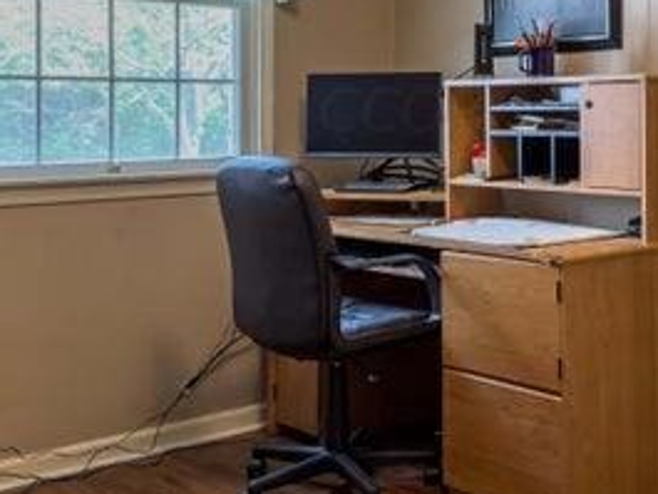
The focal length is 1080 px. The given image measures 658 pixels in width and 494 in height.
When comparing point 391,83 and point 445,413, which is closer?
point 445,413

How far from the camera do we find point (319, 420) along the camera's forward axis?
3.60 meters

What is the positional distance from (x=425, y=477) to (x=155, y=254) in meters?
1.11

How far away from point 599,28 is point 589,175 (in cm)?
55

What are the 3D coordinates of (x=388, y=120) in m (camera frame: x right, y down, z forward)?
(0.20, -0.43, 3.62)

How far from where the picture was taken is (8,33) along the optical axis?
3.25 m

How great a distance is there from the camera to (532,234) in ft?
9.85

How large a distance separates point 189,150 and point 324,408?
3.19ft

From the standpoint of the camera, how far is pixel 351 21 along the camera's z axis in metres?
3.95

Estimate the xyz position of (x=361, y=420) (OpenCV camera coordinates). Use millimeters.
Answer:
(114, 559, 3627)

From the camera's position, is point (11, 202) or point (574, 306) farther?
point (11, 202)

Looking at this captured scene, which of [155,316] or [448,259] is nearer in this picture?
[448,259]

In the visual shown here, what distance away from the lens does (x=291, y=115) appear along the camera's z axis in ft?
12.6

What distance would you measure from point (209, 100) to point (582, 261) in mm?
1526

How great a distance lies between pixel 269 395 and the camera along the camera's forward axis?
3.82m

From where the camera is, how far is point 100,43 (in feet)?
11.2

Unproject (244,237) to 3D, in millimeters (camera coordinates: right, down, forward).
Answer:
(-226, -32, 3029)

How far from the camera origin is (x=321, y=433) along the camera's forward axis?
3.38 meters

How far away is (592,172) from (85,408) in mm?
1702

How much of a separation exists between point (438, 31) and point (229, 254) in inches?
45.5

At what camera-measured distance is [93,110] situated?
3429 mm
